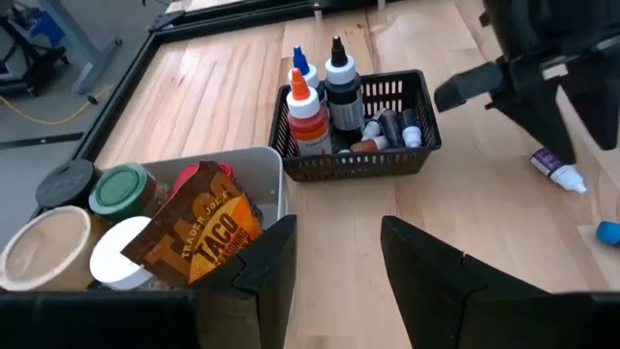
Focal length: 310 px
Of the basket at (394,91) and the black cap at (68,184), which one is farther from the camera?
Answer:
basket
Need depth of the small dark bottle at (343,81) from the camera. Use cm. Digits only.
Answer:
28.1
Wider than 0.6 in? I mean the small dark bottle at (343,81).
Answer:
yes
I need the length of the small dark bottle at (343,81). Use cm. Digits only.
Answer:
10.6
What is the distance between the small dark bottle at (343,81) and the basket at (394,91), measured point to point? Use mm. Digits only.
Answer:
78
